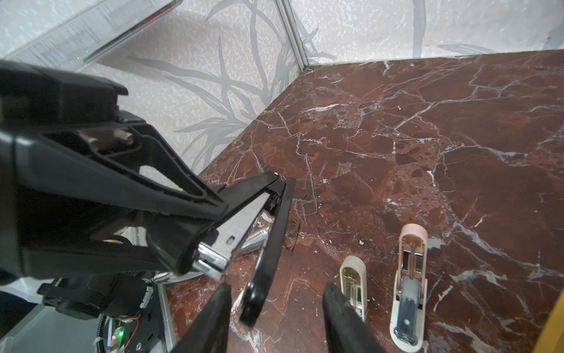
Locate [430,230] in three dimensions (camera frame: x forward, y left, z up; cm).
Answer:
(24.4, -19.2, -6.0)

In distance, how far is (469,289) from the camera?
198 mm

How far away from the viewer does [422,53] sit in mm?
473

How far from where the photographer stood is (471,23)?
0.383 metres

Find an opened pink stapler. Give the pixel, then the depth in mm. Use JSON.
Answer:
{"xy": [410, 293], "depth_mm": 202}

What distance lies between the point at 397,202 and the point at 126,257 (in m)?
0.308

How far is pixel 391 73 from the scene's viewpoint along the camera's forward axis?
18.37 inches

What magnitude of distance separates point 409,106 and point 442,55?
188 mm

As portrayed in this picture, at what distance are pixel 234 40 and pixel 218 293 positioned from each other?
28.01 inches

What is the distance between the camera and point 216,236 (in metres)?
0.107

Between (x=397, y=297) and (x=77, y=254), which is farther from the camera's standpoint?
(x=397, y=297)

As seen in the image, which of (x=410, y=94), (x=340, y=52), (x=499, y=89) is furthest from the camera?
(x=340, y=52)

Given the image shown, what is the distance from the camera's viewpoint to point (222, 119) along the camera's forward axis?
0.684 meters

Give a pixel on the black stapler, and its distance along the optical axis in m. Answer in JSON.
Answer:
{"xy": [273, 235], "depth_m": 0.115}

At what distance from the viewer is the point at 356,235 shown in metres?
0.281

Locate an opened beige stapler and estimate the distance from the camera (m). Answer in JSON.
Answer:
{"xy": [354, 281], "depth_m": 0.199}

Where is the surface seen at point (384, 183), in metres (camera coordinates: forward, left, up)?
(0.308, -0.171, -0.009)

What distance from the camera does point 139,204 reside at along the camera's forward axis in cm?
8.9

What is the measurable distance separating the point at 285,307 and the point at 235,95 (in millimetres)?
615

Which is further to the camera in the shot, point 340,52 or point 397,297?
point 340,52
